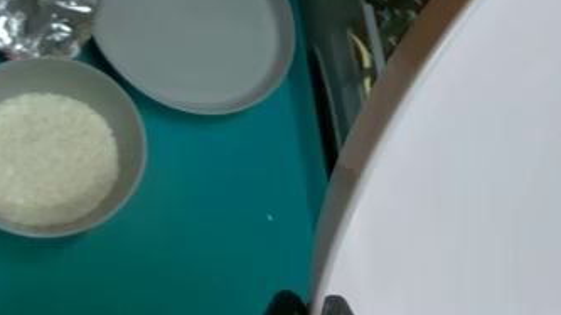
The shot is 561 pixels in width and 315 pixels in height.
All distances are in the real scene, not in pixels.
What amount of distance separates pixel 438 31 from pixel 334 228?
0.034 meters

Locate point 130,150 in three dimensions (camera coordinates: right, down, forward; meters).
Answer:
(-0.107, -0.005, 0.399)

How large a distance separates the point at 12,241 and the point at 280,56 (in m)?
0.265

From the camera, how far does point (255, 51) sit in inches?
19.71

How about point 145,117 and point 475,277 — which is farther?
point 145,117

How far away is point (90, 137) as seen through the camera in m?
0.405

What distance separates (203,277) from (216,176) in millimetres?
81

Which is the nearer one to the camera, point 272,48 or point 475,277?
point 475,277

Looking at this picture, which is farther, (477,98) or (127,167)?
(127,167)

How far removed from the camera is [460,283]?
125mm

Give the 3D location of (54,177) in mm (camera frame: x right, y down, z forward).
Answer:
(-156, 13, 388)

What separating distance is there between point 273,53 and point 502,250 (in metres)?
0.405

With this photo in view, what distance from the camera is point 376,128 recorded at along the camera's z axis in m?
0.084

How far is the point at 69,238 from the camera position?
1.299 ft

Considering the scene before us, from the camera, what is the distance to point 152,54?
453 mm

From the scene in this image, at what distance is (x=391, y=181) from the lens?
10.3cm

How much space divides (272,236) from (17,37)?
246mm

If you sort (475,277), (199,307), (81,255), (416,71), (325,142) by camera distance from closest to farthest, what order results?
(416,71) < (475,277) < (81,255) < (199,307) < (325,142)

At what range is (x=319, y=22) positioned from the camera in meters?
0.500

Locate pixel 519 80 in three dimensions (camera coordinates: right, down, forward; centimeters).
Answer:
(4.8, -1.5, 10.6)

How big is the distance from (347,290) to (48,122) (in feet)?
1.125

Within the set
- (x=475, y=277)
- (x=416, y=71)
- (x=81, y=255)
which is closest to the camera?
(x=416, y=71)

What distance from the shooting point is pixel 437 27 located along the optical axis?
0.080 m
